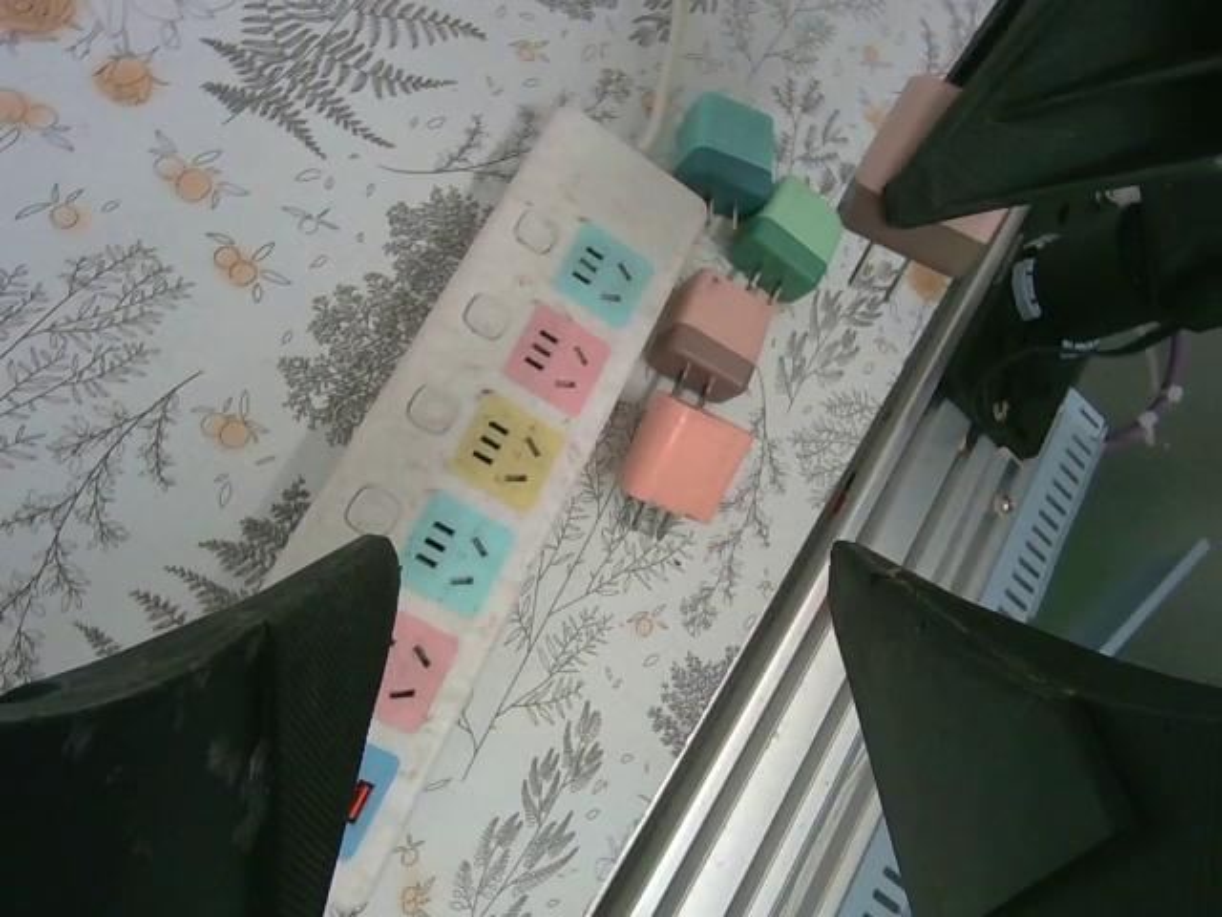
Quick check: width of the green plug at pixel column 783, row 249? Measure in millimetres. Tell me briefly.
About 41 millimeters.
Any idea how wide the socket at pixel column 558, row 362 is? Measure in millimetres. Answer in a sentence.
That'd be about 34 millimeters.
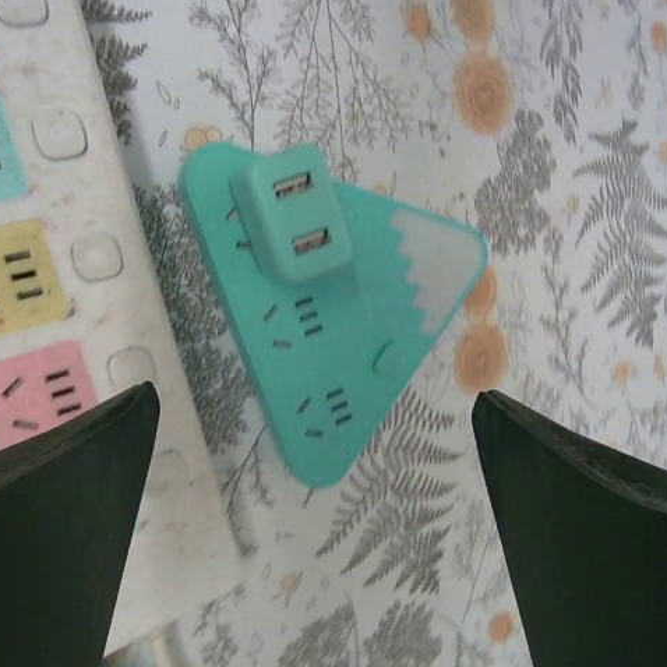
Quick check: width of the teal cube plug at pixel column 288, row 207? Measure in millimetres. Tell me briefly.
About 32 millimeters.
